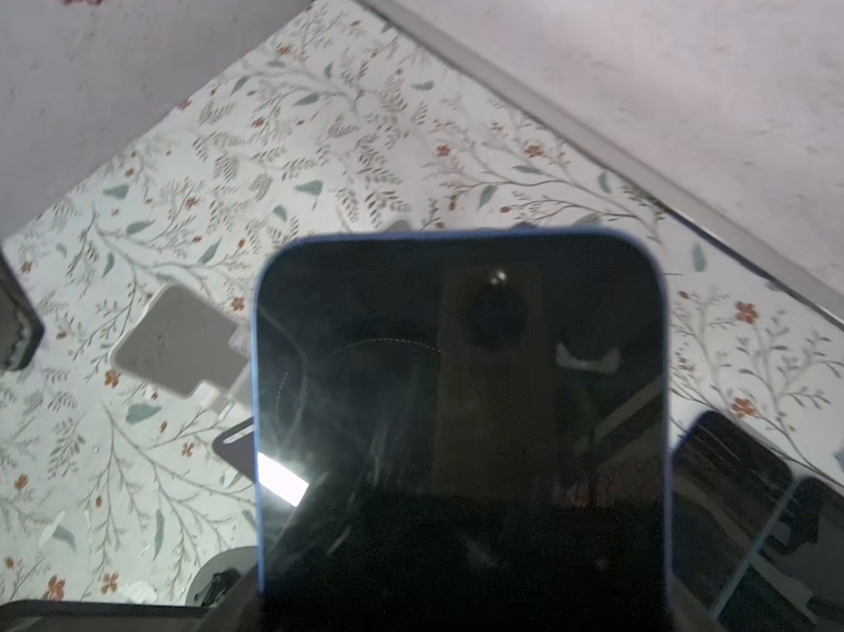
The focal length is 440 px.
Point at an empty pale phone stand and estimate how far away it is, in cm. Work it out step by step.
Position in the image: (173, 342)
Edges: (175, 392), (213, 305)
Span in the image = √((213 - 175)² + (392 - 305)²) = 95 px
Physical span ≈ 6.5 cm
Depth = focal length · physical span / span in the image = 440 · 6.5 / 95 = 30.1 cm
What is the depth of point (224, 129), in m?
0.502
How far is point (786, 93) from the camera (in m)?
0.317
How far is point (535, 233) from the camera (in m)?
0.074
